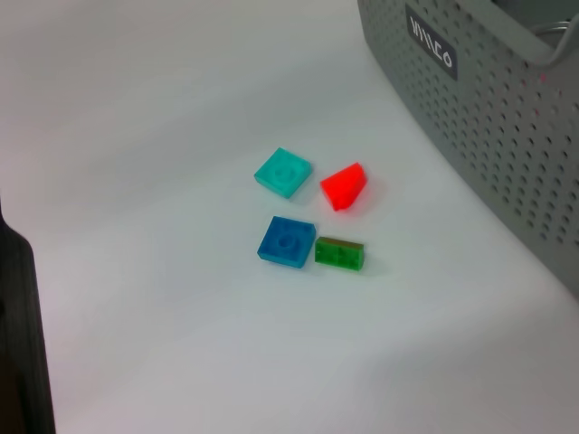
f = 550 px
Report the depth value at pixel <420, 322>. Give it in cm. Around 33.4 cm
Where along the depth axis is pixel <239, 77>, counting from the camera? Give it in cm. Around 49.9 cm
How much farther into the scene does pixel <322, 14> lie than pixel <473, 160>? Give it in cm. Around 17.9 cm
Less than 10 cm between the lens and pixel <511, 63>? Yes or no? No
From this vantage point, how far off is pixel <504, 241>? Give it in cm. Around 34.8 cm
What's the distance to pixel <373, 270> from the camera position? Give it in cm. Around 36.0 cm
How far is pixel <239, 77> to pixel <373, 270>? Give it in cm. Around 23.8 cm
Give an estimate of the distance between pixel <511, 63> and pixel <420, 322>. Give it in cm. Around 15.9 cm
